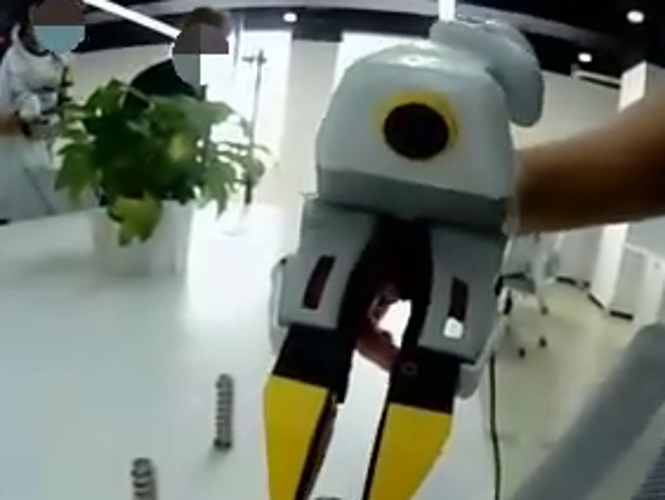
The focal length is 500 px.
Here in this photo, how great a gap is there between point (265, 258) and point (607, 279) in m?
4.566

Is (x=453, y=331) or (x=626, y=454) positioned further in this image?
(x=626, y=454)

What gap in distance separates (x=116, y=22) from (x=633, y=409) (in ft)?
21.385

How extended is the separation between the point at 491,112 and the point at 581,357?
3.559m

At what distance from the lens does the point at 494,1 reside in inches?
168.56

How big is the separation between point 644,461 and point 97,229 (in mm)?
826

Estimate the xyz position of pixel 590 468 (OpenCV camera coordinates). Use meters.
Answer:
(0.158, 0.127, 0.252)

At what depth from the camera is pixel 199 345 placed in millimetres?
526

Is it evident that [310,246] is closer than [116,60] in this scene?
Yes

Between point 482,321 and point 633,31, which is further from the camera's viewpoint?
point 633,31

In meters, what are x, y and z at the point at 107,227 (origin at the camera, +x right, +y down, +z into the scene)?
(-0.373, -0.047, 0.773)

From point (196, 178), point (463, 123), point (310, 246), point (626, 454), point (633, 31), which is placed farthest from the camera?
point (633, 31)

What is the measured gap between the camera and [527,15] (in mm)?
4186

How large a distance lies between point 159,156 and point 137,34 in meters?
5.625

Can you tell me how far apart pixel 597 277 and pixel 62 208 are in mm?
5058

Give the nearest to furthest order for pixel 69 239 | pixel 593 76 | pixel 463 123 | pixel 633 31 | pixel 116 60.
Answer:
pixel 463 123, pixel 69 239, pixel 633 31, pixel 593 76, pixel 116 60

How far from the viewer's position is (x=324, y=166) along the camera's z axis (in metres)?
0.192

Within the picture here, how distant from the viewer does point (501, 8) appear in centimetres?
427.9

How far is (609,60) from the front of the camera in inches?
180.18

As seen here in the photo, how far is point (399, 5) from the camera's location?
187.69 inches

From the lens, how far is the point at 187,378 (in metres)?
0.444

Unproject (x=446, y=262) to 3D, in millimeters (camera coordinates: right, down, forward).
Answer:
(43, 4, 186)

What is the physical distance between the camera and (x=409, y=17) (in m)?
5.064
